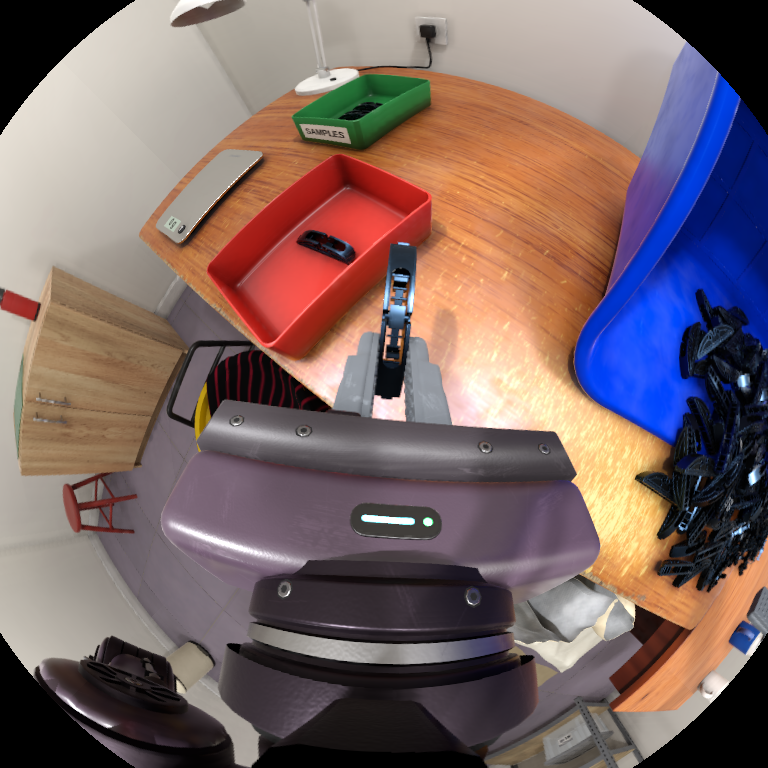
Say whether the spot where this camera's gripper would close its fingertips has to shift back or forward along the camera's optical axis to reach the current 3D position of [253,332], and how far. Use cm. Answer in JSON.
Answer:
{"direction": "forward", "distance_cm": 5.6}

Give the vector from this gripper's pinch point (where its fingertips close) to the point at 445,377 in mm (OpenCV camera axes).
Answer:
(52, 15, 87)

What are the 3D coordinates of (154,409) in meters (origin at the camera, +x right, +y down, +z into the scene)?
(-1.165, 0.129, 1.056)

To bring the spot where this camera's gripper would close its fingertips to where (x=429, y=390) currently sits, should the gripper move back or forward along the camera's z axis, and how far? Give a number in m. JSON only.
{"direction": "back", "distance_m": 0.049}

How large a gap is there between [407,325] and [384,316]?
0.051 feet

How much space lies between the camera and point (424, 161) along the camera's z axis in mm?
294

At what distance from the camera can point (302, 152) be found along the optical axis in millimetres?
334

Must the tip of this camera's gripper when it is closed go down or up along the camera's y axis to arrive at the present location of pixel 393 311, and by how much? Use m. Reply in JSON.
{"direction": "up", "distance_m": 0.018}

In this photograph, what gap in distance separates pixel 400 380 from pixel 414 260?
70 mm

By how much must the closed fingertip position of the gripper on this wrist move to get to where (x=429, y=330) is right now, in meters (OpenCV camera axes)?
(0.039, -0.031, 0.096)

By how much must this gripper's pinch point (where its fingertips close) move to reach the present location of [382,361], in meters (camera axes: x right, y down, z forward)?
(-0.006, 0.008, -0.012)

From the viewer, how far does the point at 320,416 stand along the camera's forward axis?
7.7cm

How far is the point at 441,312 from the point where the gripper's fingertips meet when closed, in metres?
0.120

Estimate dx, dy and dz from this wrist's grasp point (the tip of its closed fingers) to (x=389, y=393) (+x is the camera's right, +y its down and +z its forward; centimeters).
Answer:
(-0.2, 2.6, 0.2)

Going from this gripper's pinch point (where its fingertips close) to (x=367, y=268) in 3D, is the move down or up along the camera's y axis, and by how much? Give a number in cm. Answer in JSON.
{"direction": "up", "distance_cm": 8.3}

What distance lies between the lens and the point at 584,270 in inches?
9.55

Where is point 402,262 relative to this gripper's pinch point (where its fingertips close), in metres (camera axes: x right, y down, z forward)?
(0.005, -0.048, -0.018)

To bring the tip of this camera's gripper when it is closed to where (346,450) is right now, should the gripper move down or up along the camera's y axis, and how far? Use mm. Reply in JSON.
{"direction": "down", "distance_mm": 37}

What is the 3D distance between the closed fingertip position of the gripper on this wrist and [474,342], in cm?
12.1
